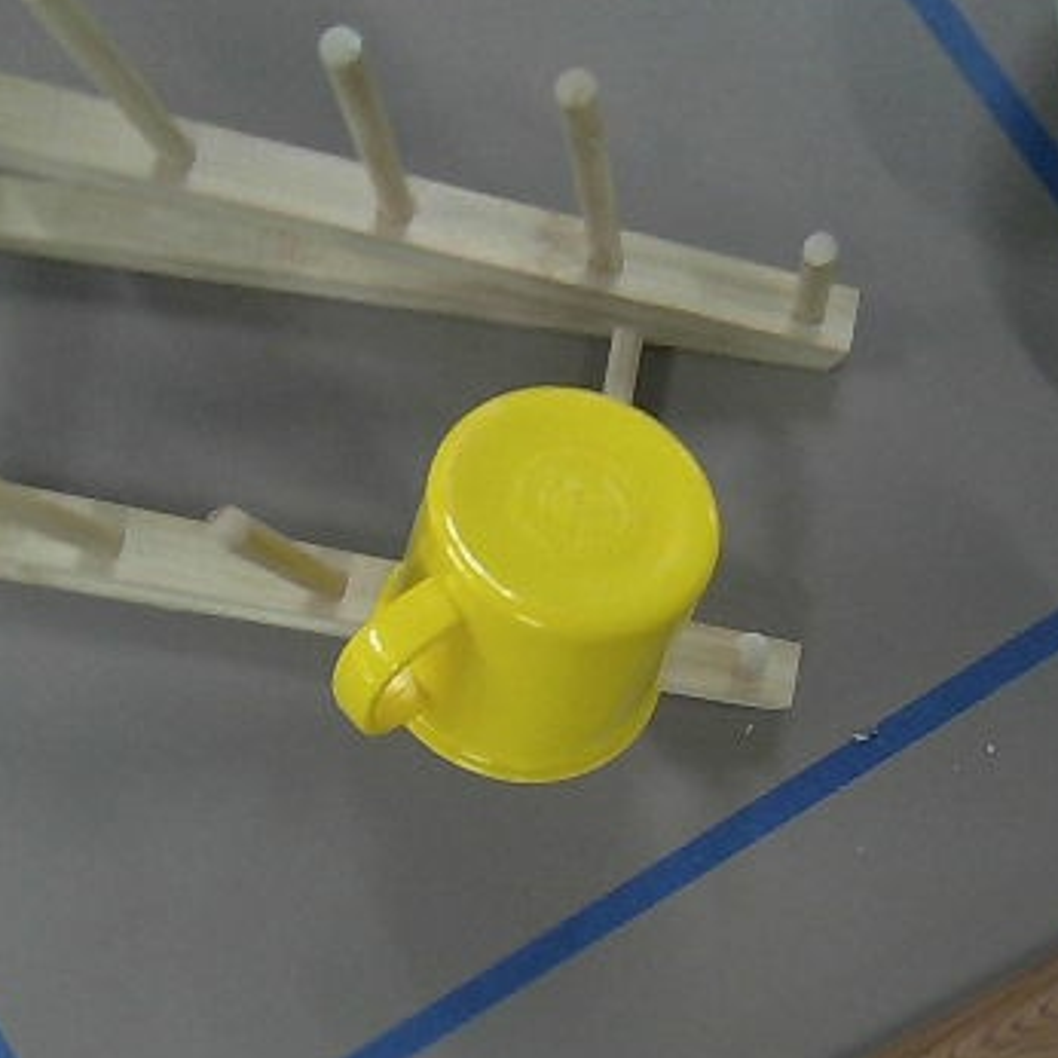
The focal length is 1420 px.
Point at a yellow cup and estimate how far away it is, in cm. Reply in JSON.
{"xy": [548, 579], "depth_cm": 29.7}
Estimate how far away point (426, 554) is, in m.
0.312
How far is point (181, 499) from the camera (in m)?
0.423
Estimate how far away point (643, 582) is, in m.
0.301
